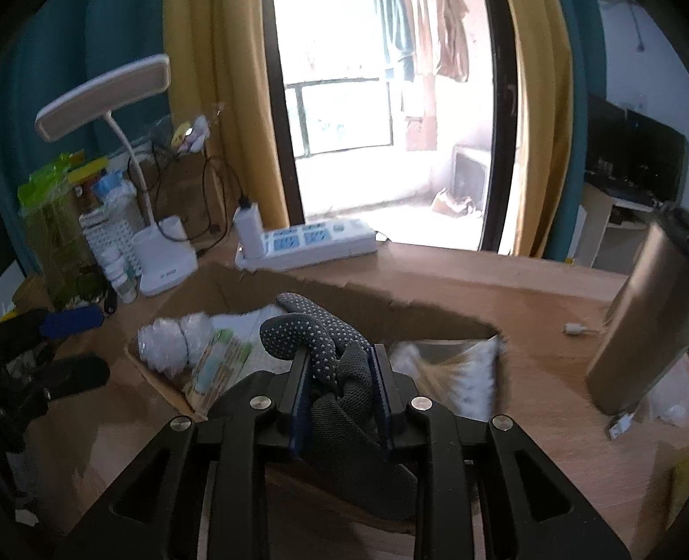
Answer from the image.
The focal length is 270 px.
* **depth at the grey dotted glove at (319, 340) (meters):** 0.114
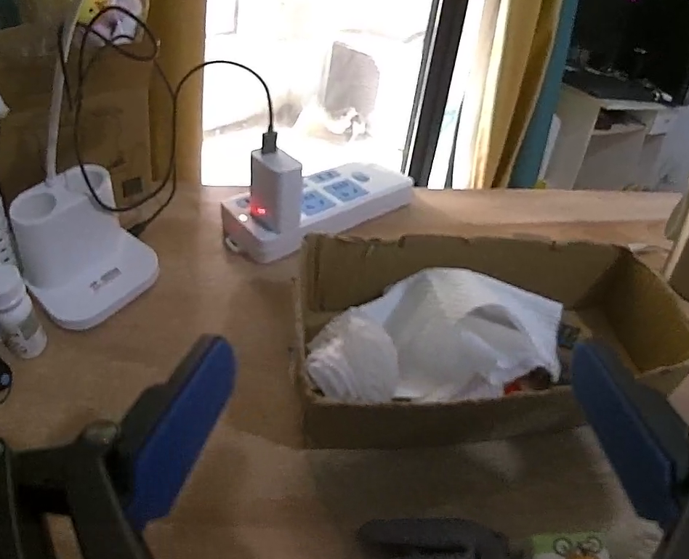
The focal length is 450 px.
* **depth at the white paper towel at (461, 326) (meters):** 0.244
